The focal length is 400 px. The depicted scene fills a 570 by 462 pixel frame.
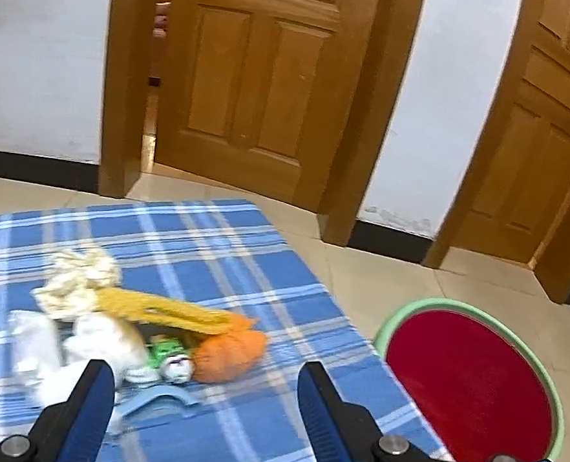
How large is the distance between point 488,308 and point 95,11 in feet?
6.083

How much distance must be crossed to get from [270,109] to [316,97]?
0.196 m

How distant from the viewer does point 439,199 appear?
1.465m

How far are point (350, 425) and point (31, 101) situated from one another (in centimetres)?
157.4

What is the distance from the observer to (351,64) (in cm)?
140.0

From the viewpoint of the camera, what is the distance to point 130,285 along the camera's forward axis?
32.0 cm

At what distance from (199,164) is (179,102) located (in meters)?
0.293

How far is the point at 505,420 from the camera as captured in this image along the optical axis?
0.408 meters

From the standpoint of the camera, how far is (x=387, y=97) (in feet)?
4.112

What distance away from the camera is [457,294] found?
59.75 inches

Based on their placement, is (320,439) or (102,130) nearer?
(320,439)

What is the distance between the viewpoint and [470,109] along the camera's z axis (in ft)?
4.176

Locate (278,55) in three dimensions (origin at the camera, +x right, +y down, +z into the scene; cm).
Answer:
(-0.1, -68.2, 144.7)

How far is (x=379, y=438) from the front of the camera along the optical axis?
78 mm

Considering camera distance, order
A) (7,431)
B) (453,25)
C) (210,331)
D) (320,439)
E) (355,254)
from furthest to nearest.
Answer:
1. (355,254)
2. (453,25)
3. (210,331)
4. (7,431)
5. (320,439)

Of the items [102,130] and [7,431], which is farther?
[102,130]

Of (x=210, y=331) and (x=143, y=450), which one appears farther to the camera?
(x=210, y=331)

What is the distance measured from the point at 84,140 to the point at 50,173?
0.221 meters

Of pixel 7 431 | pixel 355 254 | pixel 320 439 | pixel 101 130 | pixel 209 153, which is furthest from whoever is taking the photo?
pixel 209 153

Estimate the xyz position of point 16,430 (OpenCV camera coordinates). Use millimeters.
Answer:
(-160, 122, 179)

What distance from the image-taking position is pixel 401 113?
1288mm

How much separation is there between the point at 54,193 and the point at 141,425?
1437mm

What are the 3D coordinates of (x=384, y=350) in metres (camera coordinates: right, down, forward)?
(0.101, 0.114, 0.371)
